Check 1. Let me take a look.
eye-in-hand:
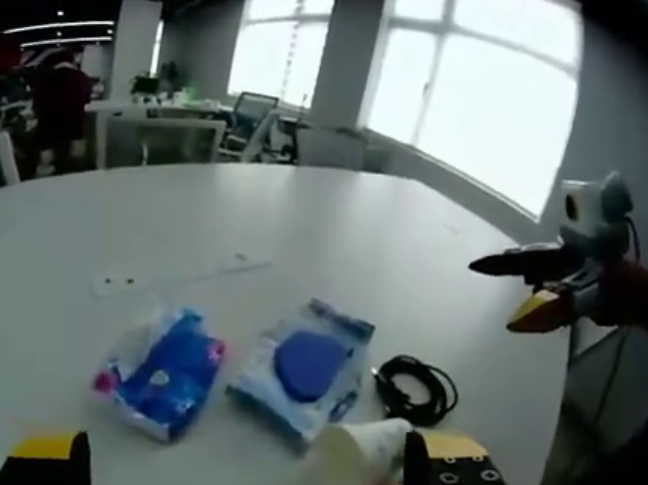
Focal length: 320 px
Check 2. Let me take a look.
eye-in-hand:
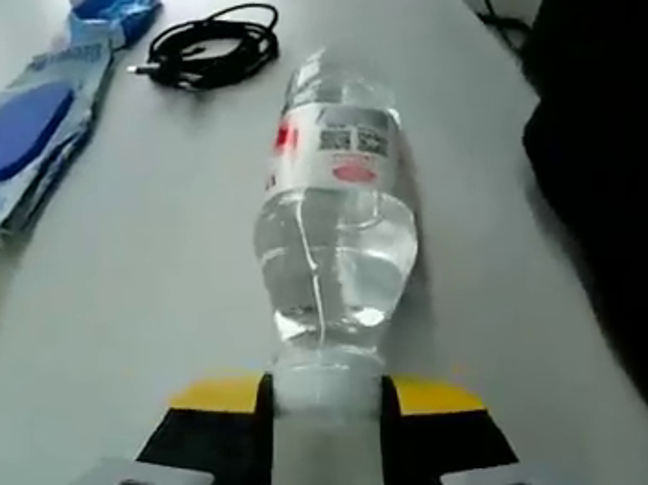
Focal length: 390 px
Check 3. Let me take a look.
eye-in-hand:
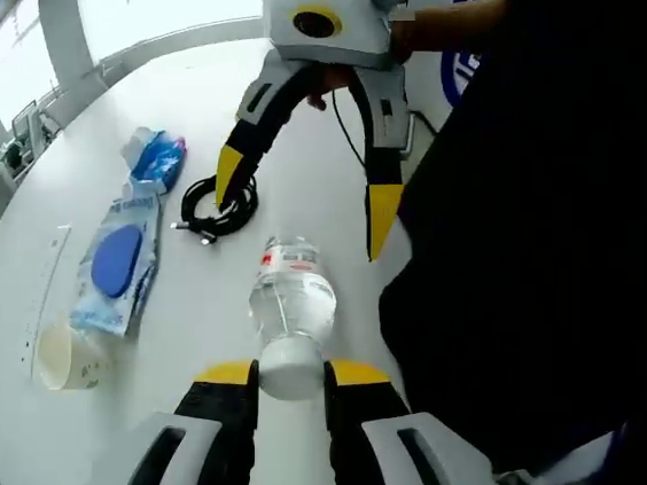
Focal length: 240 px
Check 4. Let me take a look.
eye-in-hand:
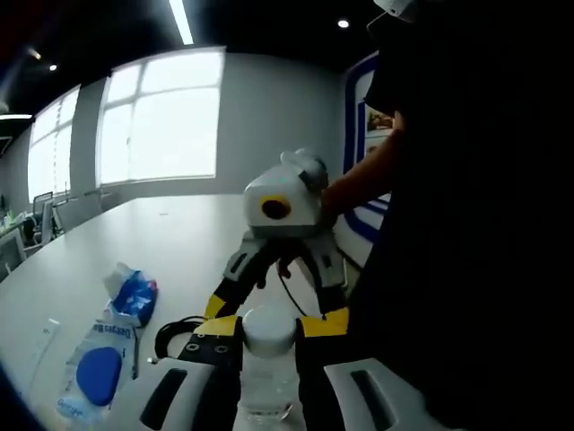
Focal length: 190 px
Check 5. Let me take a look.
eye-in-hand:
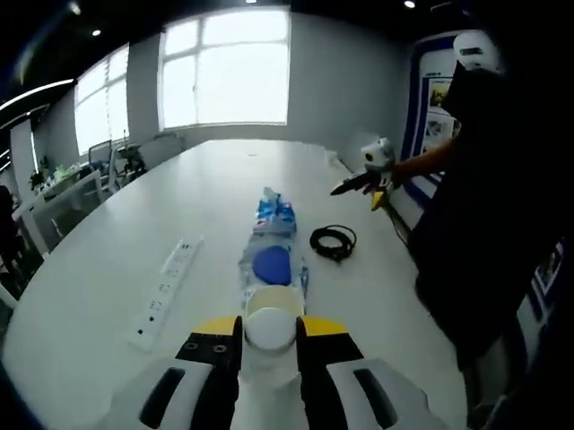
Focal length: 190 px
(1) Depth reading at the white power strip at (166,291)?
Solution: Roughly 0.317 metres.
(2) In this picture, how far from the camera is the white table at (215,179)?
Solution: The camera is 0.770 metres from the white table at (215,179).
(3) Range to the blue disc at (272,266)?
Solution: Somewhere near 0.360 metres.
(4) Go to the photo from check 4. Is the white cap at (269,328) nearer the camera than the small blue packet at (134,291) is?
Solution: Yes.
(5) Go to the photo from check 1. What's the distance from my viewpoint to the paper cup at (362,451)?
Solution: The depth is 0.208 metres.
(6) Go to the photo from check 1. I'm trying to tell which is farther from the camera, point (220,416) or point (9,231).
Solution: That's point (9,231).
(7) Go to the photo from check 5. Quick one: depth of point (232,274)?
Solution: It's roughly 0.365 metres from the lens.
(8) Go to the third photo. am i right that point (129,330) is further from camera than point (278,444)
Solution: Yes.
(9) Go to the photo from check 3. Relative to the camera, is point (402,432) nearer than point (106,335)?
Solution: Yes.
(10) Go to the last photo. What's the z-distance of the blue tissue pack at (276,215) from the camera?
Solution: Approximately 0.469 metres.
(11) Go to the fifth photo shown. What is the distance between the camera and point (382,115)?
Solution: That's 1.678 metres.
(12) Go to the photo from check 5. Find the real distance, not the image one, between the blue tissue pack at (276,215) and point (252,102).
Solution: It's about 2.119 metres.
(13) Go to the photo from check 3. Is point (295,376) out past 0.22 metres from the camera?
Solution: No.
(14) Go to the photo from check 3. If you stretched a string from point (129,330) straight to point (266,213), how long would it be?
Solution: Roughly 0.243 metres in a straight line.
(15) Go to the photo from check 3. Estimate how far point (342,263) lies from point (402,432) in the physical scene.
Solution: Roughly 0.236 metres in a straight line.
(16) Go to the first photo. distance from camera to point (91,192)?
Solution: That's 0.618 metres.
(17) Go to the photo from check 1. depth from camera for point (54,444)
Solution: I'd estimate 0.055 metres.
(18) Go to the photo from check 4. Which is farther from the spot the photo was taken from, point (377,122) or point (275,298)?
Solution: The farther one is point (377,122).
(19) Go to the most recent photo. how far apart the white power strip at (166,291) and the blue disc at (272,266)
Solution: It comes to 0.221 metres.
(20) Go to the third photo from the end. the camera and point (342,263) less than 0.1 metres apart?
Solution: No.
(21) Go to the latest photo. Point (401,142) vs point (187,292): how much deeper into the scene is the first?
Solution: 1.452 metres more distance.
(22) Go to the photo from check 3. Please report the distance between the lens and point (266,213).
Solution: It's 0.318 metres away.
